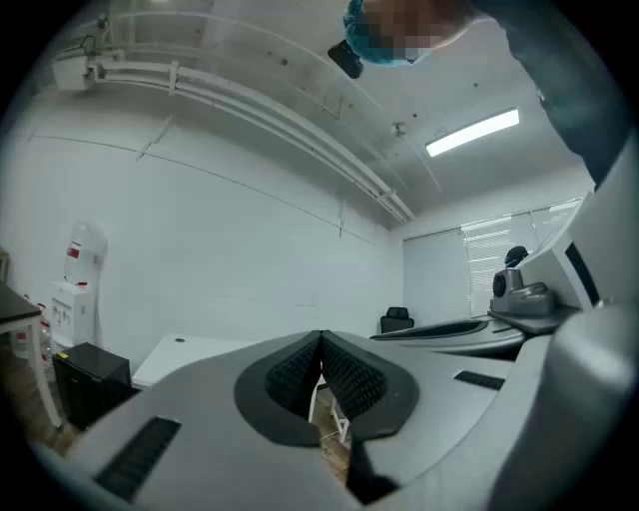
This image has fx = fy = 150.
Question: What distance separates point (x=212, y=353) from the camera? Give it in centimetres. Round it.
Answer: 67

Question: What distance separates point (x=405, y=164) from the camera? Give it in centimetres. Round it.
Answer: 235

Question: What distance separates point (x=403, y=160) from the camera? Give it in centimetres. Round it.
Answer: 228

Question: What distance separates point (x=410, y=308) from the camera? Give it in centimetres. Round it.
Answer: 216

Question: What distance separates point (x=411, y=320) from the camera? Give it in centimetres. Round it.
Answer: 192

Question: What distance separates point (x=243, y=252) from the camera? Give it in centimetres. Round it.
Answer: 130

